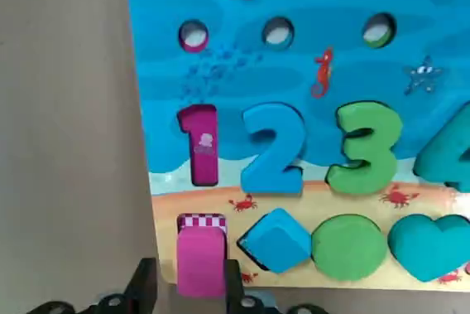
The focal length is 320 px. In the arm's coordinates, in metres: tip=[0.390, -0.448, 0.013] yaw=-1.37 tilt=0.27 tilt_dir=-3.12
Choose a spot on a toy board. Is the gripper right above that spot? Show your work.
Toy board: pixel (305, 92)
Spot straight below the gripper: (189, 275)
Gap right in the image ≈ 0.049 m
Gap up in the image ≈ 0.086 m
Image right, in the arm's axes = (cos(yaw), sin(yaw)) = (cos(-1.37), sin(-1.37)) = (0.199, -0.980)
Image up, in the arm's axes = (-sin(yaw), cos(yaw)) = (0.980, 0.199)
Move = gap right × image right + gap up × image up = 0.049 × (0.199, -0.980) + 0.086 × (0.980, 0.199) = (0.094, -0.031) m
New position = tip + move = (0.390, -0.448) + (0.094, -0.031) = (0.484, -0.479) m
Distance to move = √(0.094² + (-0.031)²) = 0.099 m
Lined up (within 0.02 m)? 0.099 ≥ 0.02, so no
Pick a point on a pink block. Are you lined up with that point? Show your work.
Pink block: pixel (200, 244)
Spot straight below the gripper: (189, 275)
Gap right in the image ≈ 0.007 m
Gap up in the image ≈ 0.018 m
Image right, in the arm's axes = (cos(yaw), sin(yaw)) = (cos(-1.37), sin(-1.37)) = (0.199, -0.980)
Image up, in the arm's axes = (-sin(yaw), cos(yaw)) = (0.980, 0.199)
Move = gap right × image right + gap up × image up = 0.007 × (0.199, -0.980) + 0.018 × (0.980, 0.199) = (0.019, -0.003) m
New position = tip + move = (0.390, -0.448) + (0.019, -0.003) = (0.409, -0.451) m
Distance to move = √(0.019² + (-0.003)²) = 0.019 m
Lined up (within 0.02 m)? 0.019 < 0.02, so yes
